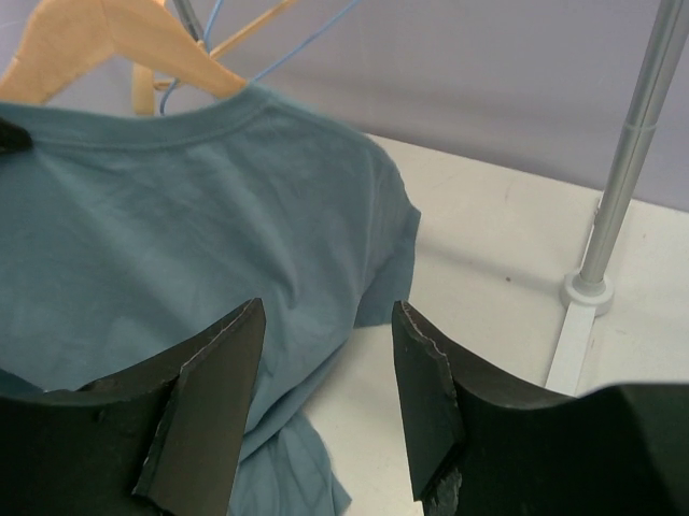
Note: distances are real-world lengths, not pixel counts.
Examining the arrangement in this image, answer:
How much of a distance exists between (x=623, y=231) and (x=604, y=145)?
0.127 metres

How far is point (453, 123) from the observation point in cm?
72.0

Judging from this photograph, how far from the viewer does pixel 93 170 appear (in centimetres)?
30.8

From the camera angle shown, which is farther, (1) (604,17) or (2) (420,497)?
(1) (604,17)

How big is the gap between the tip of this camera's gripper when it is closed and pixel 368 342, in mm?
409

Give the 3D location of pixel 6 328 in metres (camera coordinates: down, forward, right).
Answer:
(0.050, 0.326, -0.264)

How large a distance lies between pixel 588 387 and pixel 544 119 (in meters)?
0.389

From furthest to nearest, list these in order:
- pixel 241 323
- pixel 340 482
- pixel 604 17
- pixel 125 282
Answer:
pixel 604 17 > pixel 340 482 > pixel 125 282 > pixel 241 323

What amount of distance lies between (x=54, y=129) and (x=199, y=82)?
104mm

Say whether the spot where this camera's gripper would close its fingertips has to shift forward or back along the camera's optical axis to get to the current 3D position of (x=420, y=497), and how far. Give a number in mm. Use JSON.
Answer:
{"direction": "back", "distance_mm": 52}

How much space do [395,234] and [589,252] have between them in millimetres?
216

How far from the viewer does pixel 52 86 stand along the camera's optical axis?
0.273m

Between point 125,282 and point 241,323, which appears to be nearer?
point 241,323

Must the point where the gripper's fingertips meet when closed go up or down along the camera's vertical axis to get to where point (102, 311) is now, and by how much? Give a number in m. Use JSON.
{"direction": "down", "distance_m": 0.023}

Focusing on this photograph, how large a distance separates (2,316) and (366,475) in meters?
0.365

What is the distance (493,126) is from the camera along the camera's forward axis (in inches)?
26.81

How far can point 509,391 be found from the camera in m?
0.073

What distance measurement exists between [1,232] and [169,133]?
0.139 m

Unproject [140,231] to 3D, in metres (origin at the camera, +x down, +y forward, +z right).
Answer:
(-0.027, 0.343, -0.167)

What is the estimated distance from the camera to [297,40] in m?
0.779

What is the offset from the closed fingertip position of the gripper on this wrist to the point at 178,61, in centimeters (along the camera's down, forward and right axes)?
(-16.2, 15.0, -11.3)

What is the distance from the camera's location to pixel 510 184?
0.680 metres

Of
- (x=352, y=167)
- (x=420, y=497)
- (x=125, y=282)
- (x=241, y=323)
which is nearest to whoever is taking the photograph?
(x=420, y=497)

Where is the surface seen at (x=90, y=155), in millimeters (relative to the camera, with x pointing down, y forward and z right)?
(-79, 301, -183)

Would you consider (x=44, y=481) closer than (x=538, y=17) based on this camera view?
Yes

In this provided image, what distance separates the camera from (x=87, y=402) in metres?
0.057

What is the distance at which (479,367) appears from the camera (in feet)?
0.294
